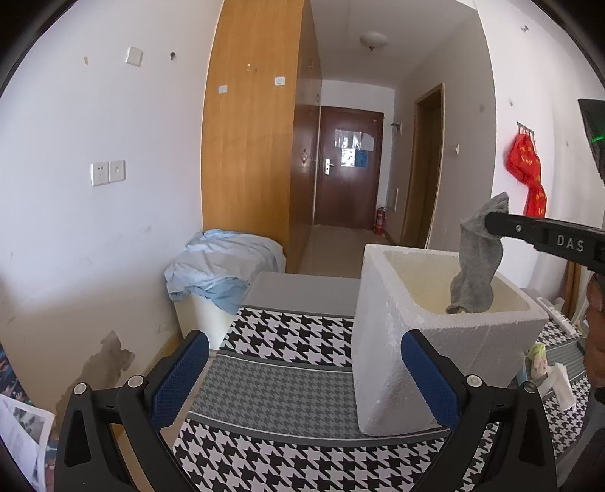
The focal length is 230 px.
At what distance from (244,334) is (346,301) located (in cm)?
21.0

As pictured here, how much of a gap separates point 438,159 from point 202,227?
84.47 inches

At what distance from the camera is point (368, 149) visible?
10.781ft

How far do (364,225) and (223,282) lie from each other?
3184 mm

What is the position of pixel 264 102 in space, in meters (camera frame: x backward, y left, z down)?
(-1.093, 0.231, -0.923)

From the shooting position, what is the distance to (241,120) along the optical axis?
114.5cm

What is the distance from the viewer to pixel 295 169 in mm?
1412

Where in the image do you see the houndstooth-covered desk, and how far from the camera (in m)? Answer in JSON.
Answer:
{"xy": [280, 386], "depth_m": 0.262}

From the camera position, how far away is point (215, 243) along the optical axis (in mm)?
1291

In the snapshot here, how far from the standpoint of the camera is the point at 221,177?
51.04 inches

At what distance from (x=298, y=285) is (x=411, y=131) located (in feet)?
9.33

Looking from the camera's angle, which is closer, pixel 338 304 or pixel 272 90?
pixel 338 304

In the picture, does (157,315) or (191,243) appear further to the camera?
(191,243)

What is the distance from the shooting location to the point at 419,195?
97.13 inches

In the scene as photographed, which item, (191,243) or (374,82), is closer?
(191,243)

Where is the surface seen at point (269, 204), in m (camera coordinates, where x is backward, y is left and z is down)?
(-1.341, 0.205, -0.350)

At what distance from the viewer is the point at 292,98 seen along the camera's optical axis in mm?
1075

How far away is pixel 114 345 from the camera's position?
2.228ft
